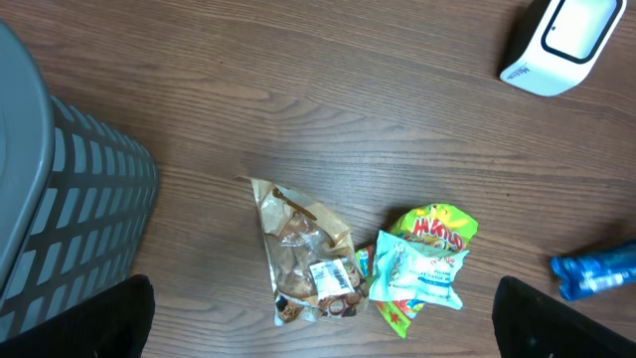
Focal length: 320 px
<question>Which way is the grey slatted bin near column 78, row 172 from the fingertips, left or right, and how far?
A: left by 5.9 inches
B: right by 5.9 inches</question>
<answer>A: left by 5.9 inches</answer>
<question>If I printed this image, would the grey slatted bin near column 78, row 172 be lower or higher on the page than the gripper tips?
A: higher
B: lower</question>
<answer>A: higher</answer>
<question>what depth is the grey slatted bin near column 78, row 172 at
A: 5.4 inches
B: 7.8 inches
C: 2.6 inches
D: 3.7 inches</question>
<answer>B: 7.8 inches</answer>
